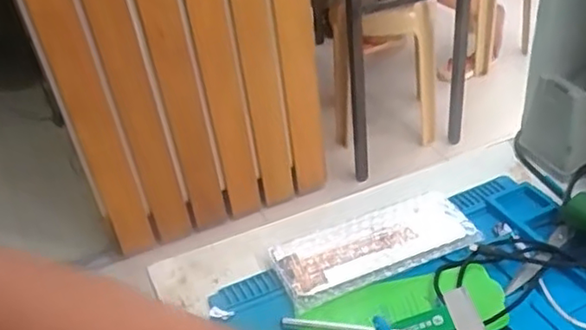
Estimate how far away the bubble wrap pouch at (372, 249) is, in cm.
54.1
